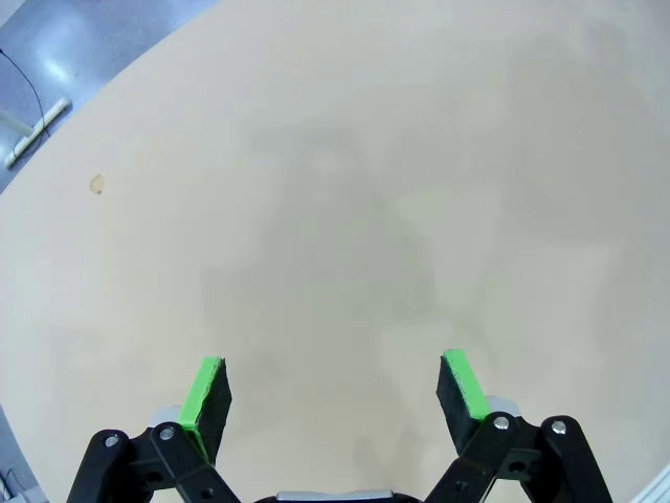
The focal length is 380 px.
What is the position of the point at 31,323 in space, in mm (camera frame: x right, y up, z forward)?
(-298, -63, 288)

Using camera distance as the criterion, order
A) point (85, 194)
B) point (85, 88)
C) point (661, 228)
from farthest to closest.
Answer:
1. point (85, 88)
2. point (85, 194)
3. point (661, 228)

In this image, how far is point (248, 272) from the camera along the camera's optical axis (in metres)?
0.266

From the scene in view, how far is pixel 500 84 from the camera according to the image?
0.259 meters

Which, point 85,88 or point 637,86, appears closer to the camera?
point 637,86

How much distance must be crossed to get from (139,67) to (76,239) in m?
0.175

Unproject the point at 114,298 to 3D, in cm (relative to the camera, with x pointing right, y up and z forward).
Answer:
(-18.0, -3.2, 27.8)

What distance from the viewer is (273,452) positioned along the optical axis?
249 millimetres

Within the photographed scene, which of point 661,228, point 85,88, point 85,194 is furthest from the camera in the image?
point 85,88

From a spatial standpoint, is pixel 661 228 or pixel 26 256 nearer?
pixel 661 228

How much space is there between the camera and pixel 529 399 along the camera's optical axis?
0.760 feet

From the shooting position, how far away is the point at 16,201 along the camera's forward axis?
1.012 feet

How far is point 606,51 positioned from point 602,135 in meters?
0.101

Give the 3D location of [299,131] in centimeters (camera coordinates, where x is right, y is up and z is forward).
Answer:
(-2.5, 9.6, 27.4)

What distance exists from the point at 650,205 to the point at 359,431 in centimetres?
29.4

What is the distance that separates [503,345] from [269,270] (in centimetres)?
17.1

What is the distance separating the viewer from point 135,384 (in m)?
0.268

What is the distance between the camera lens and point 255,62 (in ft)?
0.941

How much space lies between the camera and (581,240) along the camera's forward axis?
0.785 ft

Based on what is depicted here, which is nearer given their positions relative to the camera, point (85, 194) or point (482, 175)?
point (482, 175)

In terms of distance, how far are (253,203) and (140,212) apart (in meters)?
0.100

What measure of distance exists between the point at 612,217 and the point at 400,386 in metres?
0.208

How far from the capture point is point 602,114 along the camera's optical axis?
247 mm
